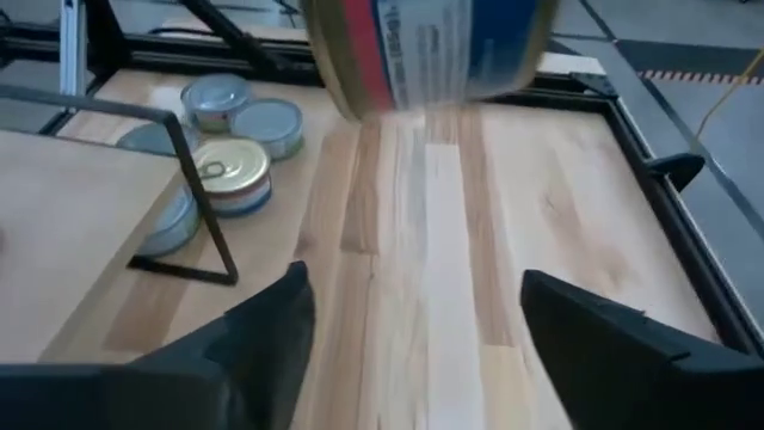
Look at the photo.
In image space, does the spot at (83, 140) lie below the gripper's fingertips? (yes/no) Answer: No.
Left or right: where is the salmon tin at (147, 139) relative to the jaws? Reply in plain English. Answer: Left for the salmon tin at (147, 139).
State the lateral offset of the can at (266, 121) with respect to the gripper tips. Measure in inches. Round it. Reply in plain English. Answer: Estimate: 6 inches to the left.
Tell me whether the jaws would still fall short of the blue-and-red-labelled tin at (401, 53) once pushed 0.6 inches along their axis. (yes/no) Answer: Yes.
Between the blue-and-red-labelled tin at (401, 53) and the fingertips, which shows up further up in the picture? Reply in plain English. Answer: In the picture, the blue-and-red-labelled tin at (401, 53) appears further up.
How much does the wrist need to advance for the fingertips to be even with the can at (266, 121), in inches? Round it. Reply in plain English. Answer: That'd be 15 inches.
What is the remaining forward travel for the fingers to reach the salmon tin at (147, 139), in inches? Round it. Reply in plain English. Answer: Close to 12 inches.
